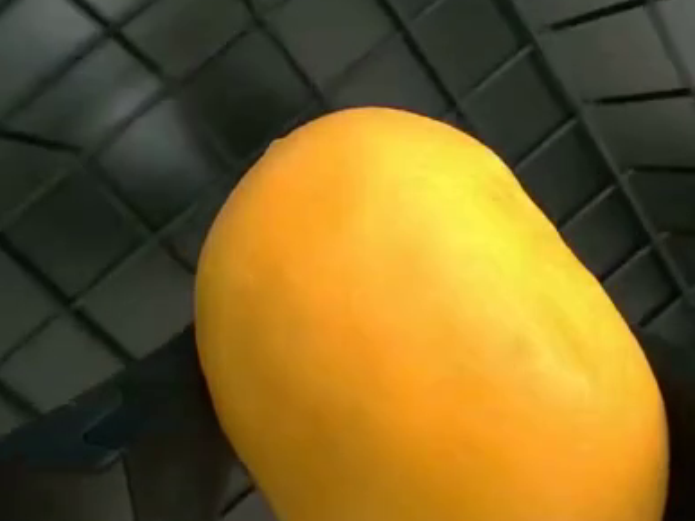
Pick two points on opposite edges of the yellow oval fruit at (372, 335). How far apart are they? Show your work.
Physical size ≈ 5.7 cm
Endpoints: (196, 335), (631, 335)
Apparent size = 631 − 196 = 435 px
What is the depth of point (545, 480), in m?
0.064
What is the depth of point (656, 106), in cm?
17.8
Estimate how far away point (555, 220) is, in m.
0.179
